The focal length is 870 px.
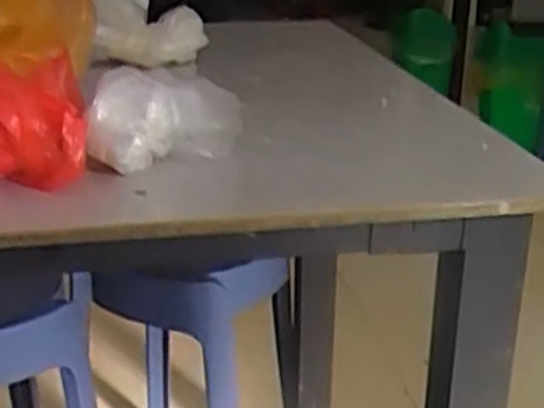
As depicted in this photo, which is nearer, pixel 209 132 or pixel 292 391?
pixel 209 132

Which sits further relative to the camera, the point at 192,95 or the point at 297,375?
the point at 297,375

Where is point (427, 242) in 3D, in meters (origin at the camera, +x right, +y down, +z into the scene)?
(0.109, 0.027, 0.605)

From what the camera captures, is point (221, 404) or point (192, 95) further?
point (221, 404)

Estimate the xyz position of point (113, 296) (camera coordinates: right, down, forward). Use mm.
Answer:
(-193, 114, 1068)

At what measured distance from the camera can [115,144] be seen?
0.532 metres

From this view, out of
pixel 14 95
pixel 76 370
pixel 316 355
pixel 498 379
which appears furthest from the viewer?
pixel 316 355

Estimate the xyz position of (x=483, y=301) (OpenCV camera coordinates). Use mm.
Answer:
(152, 70, 615)

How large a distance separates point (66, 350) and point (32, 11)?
509 mm

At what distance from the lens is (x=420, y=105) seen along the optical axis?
76.2cm

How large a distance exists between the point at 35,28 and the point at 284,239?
0.221m

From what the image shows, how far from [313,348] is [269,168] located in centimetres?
61.3

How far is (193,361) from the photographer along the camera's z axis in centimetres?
159.9

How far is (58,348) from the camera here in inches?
39.60

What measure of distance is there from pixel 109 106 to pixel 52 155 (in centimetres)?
4.6

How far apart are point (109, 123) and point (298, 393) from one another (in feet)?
2.622

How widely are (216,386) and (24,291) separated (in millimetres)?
256

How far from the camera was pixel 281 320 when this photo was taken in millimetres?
1197

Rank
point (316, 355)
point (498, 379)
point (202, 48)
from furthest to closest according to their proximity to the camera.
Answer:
point (316, 355), point (202, 48), point (498, 379)

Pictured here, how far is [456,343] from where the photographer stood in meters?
0.642

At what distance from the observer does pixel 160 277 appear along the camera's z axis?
104.4 centimetres

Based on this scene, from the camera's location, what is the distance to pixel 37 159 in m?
0.517

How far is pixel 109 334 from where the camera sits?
65.79 inches
